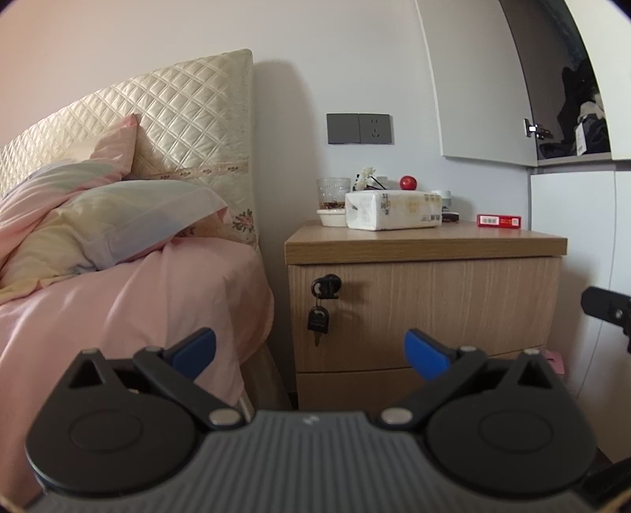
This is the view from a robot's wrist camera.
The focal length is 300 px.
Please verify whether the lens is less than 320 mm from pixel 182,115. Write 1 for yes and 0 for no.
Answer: 0
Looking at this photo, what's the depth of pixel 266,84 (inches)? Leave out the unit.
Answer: 27.5
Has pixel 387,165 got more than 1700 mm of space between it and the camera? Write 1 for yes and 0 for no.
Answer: 0
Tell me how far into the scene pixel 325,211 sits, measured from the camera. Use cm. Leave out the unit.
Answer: 52.3
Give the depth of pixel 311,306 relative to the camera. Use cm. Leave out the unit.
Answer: 34.4
